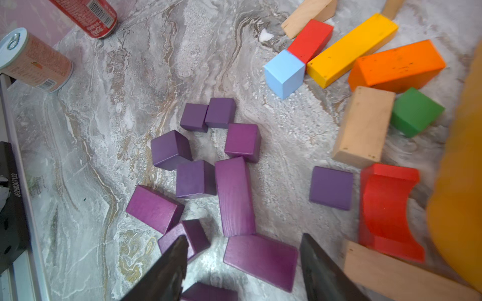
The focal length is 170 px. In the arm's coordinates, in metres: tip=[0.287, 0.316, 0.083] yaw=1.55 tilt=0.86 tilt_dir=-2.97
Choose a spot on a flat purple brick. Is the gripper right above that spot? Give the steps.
Flat purple brick: at (260, 260)
Spot straight below the gripper: (256, 235)
Error right in the image: about 0.002 m
Error up in the image: about -0.018 m
Image right, in the arm's axes = (cos(yaw), sin(yaw)) = (cos(1.55), sin(1.55)) = (0.021, 1.000)
Image up, in the arm's axes = (-sin(yaw), cos(yaw)) = (-1.000, 0.021)
Move = error right * image right + error up * image up = 0.002 * (0.021, 1.000) + (-0.018) * (-1.000, 0.021) = (0.018, 0.002) m
Goal = tip + move = (0.287, 0.316) + (0.018, 0.002) = (0.305, 0.318) m
Distance to move = sqrt(0.018^2 + 0.002^2) = 0.018 m
Lined up (within 0.02 m)? 0.018 < 0.02, so yes
